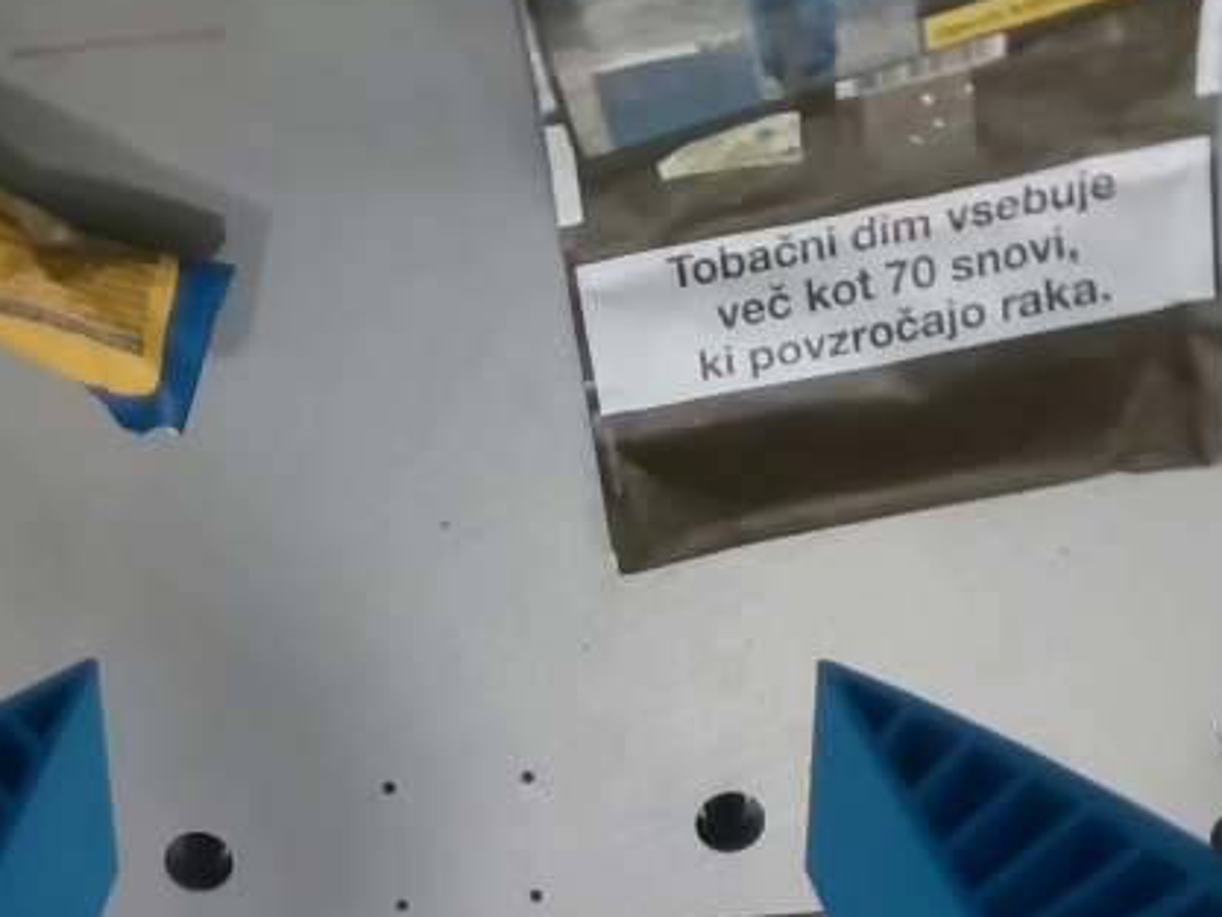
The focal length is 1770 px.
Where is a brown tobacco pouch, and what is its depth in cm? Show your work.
Pixel: (945, 309)
Endpoints: (581, 343), (1215, 225)
Size in the image = sqrt((1215 - 581)^2 + (343 - 225)^2) = 645 px
True size ≈ 14.3 cm
Distance = focal length * true size / size in the image = 1770 * 14.3 / 645 = 39.2 cm
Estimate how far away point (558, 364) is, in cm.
41.4
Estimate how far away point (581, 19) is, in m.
0.35
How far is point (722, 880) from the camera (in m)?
0.47
